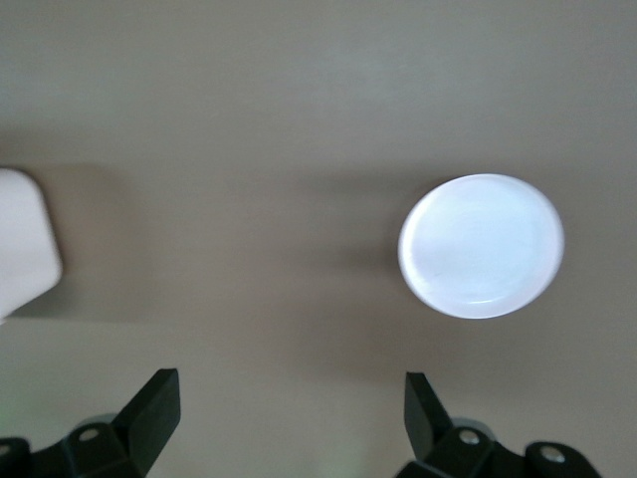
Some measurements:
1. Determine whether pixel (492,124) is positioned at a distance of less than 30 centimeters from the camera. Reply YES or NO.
NO
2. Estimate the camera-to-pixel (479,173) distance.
The depth is 44.3 centimeters.
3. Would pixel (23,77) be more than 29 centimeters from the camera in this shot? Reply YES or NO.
YES
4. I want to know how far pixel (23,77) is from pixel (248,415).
I get 60.5 centimeters.
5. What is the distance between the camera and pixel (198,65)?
Roughly 48.2 centimeters.
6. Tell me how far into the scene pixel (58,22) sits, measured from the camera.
The depth is 49.9 centimeters.
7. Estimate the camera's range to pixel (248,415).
63.7 centimeters or so.
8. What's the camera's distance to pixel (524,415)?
Roughly 54.2 centimeters from the viewpoint.
